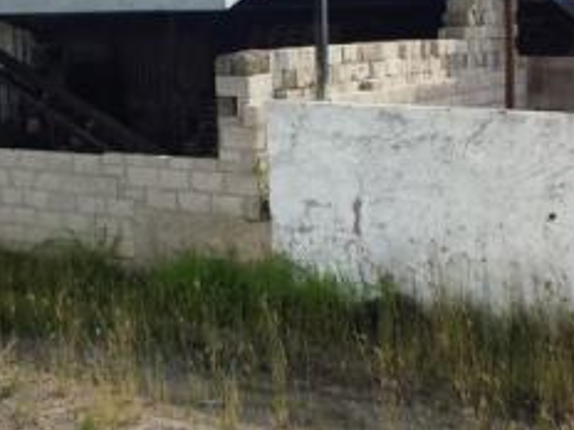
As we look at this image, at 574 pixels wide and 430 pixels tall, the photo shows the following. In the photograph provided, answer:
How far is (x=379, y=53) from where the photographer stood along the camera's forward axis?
29.5 ft

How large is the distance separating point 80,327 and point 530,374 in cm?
273

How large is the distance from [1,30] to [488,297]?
375 inches

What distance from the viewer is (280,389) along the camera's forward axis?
226 inches

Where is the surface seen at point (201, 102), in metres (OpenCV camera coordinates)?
(-0.97, -1.27, 12.18)

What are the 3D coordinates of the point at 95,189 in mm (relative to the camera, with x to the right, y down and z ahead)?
(-1481, -197, 8265)

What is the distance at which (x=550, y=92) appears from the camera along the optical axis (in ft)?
38.8

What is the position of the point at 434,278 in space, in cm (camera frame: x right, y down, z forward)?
(88, 38, 671)

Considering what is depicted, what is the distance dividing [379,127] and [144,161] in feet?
6.57

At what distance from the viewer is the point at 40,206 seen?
8640 mm

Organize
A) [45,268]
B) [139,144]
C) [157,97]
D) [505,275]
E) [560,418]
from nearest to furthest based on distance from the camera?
[560,418] → [505,275] → [45,268] → [139,144] → [157,97]

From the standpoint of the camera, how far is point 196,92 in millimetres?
12211

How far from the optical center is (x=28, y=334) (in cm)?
678

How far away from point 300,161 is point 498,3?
4.83 metres

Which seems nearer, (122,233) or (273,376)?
(273,376)

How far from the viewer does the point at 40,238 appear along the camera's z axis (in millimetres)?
8703

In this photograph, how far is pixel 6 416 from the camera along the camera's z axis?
217 inches

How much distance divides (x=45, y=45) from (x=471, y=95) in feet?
18.4

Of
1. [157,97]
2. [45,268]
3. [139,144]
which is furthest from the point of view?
[157,97]

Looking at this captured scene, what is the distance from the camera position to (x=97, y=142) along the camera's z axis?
10258 millimetres

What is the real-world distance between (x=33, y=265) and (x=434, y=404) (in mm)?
3771

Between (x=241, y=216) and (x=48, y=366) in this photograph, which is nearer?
(x=48, y=366)
